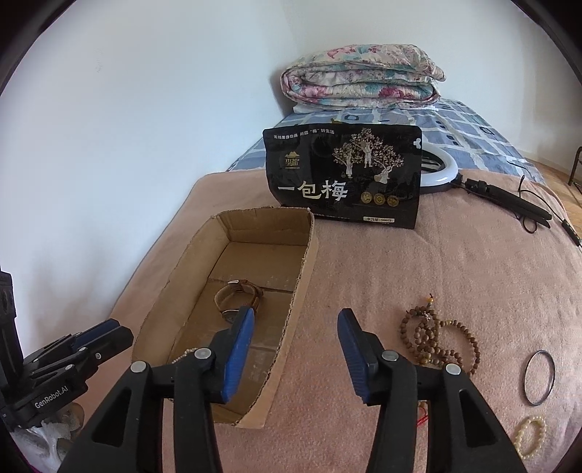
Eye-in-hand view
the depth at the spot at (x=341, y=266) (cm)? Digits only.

29.1

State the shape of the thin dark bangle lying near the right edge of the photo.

A round ring

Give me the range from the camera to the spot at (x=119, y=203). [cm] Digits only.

35.9

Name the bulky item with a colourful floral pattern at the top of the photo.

It is a folded quilt.

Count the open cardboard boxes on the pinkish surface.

One

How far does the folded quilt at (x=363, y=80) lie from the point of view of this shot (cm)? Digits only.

72.0

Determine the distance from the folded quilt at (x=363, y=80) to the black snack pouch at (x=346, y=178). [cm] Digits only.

80.0

